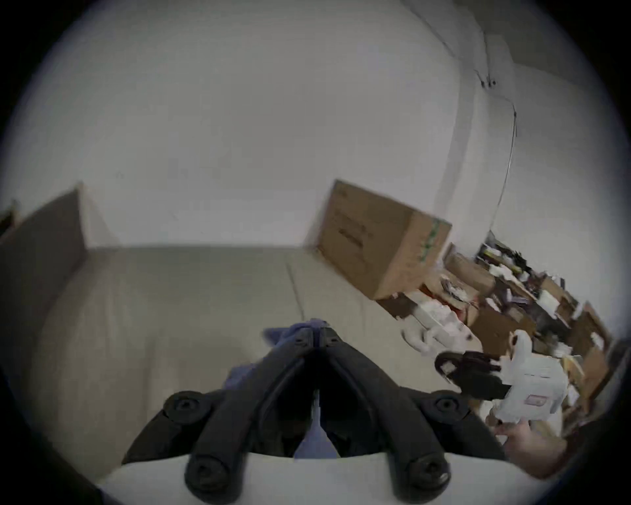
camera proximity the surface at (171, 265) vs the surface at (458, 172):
the surface at (171, 265)
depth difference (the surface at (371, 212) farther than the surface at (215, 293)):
0.27 meters
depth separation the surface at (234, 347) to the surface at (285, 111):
0.32 meters
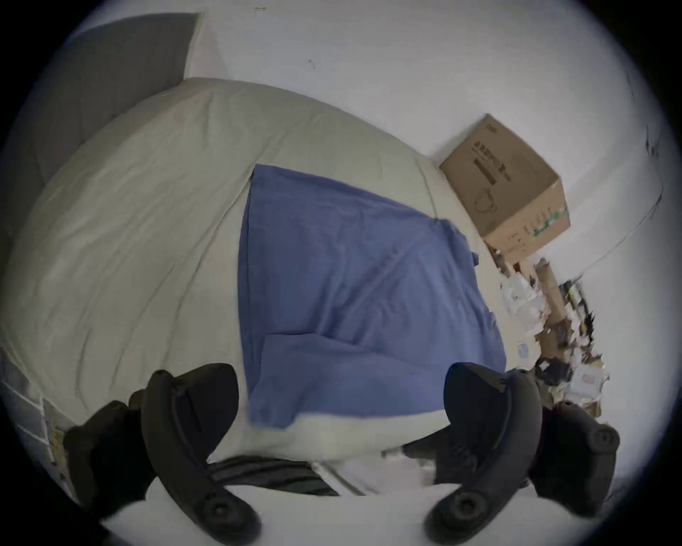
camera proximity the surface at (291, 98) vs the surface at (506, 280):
the surface at (291, 98)
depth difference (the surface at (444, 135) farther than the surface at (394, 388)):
0.65 meters
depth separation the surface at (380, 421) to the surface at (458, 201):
0.64 meters
